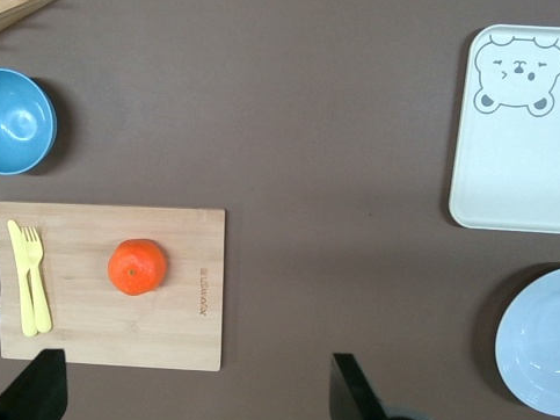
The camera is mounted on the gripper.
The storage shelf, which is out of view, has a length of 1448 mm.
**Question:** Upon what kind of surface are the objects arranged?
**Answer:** The objects rest on a plain, flat, greyish-brown surface.

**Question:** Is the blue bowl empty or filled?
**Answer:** It is empty.

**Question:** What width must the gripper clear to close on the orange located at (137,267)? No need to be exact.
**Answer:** 8 centimeters

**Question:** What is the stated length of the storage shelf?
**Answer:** 1448 mm.

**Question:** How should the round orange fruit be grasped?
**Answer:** Gently, around its sides.

